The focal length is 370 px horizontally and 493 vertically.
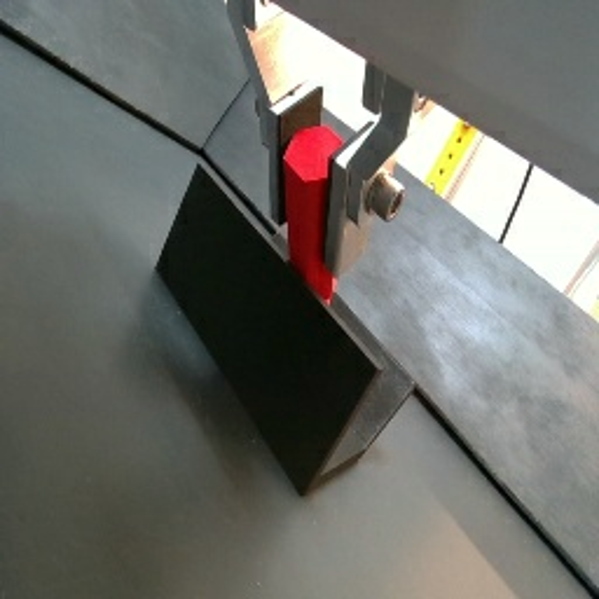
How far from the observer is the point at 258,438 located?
0.488ft

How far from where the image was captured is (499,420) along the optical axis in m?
0.33

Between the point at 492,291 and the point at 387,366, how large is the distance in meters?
0.26

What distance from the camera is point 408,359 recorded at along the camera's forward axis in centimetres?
36.1

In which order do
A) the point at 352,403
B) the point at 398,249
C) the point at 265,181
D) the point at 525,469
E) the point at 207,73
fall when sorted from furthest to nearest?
the point at 207,73, the point at 265,181, the point at 398,249, the point at 525,469, the point at 352,403

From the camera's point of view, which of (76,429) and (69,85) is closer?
(76,429)

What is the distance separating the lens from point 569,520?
289mm

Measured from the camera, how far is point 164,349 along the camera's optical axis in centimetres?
15.1

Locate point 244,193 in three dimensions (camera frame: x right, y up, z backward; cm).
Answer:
(-6.2, 10.7, -47.9)

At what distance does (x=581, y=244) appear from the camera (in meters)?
0.45

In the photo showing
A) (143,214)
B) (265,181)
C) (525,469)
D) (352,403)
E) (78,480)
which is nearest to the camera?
(78,480)

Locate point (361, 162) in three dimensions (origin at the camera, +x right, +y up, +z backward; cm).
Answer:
(2.0, 3.0, -10.7)

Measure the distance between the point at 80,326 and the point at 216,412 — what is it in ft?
0.18

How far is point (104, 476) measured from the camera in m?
0.10

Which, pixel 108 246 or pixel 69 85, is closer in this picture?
pixel 108 246

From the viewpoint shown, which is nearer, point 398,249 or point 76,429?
point 76,429

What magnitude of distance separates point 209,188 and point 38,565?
0.438ft

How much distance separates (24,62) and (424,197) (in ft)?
1.42

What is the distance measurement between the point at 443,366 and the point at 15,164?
34.9 cm

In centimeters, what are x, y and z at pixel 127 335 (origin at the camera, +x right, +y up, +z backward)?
(-6.4, -1.0, -14.1)

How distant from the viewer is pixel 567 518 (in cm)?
29.0

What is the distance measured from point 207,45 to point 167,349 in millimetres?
483

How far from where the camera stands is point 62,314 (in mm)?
127
